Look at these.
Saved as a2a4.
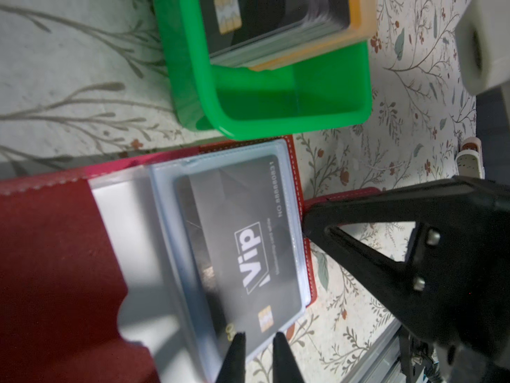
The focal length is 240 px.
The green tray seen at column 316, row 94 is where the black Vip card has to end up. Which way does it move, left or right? right
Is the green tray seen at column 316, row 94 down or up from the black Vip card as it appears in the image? up
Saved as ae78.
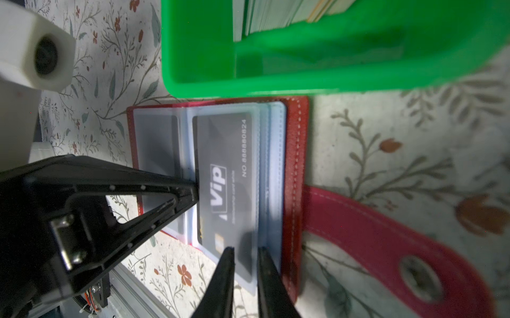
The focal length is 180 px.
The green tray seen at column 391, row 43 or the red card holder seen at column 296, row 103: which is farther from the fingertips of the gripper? green tray
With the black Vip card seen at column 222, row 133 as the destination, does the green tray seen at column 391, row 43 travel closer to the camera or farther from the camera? farther
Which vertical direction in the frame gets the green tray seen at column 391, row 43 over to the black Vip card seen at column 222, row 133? down
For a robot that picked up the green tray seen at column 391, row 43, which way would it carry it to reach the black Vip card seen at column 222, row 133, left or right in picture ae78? left
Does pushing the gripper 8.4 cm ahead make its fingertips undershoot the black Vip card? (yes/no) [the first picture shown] No
